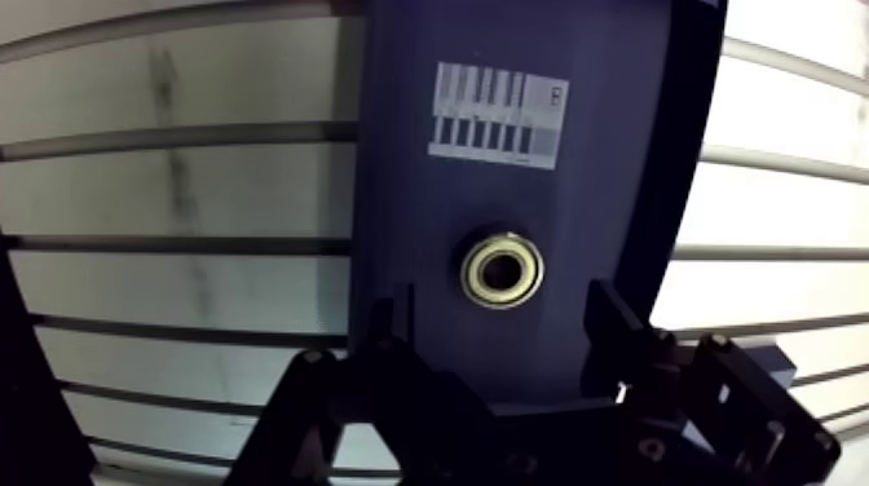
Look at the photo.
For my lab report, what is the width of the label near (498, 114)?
1.4 in.

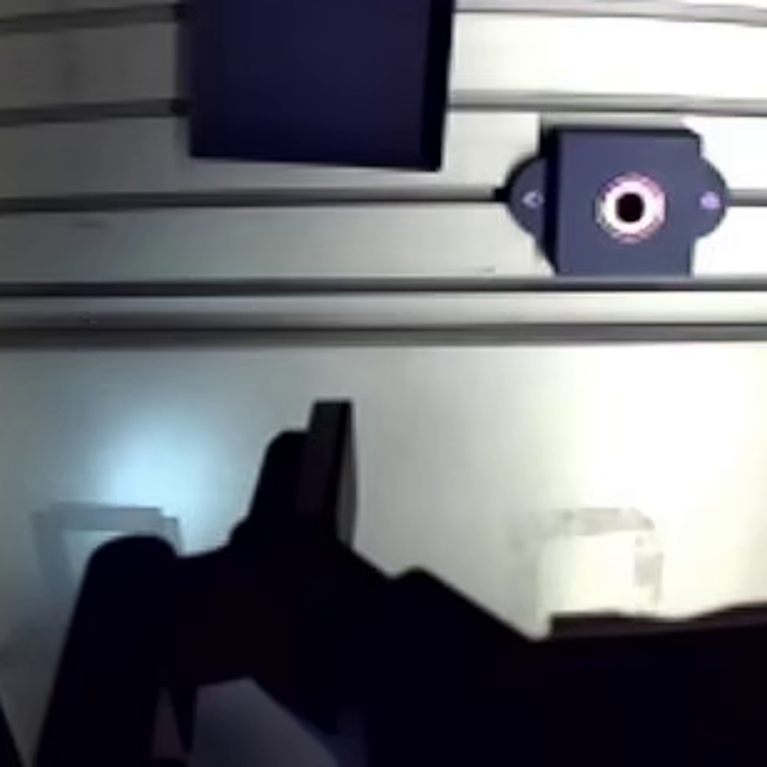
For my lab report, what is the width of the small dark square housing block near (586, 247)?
3.1 in.

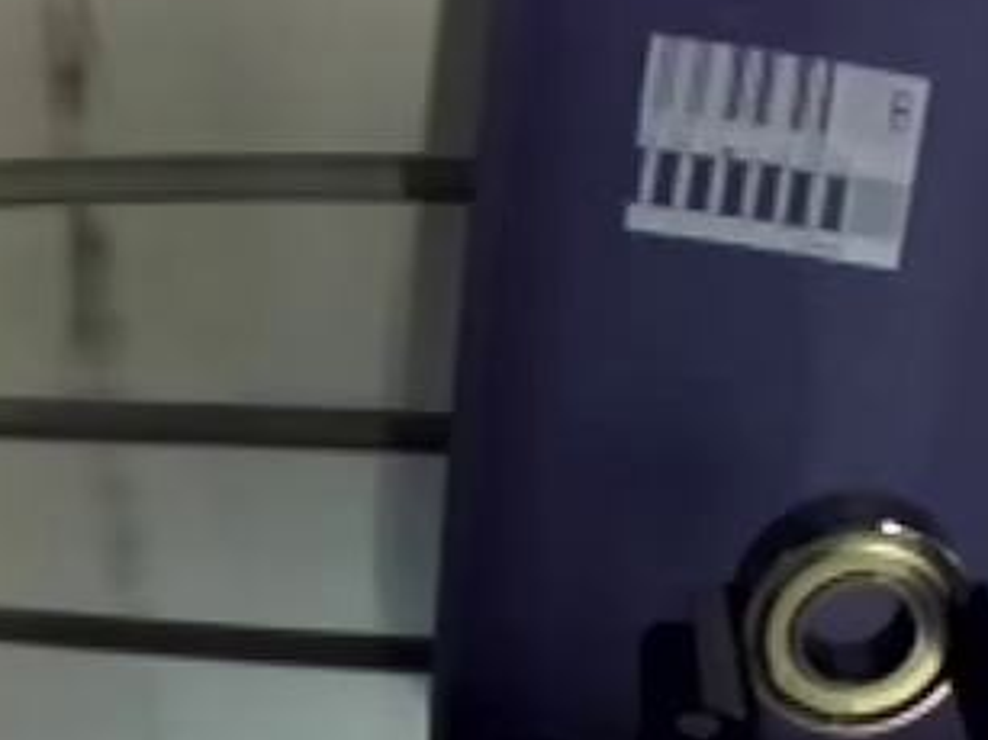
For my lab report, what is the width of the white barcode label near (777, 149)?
2.0 in.

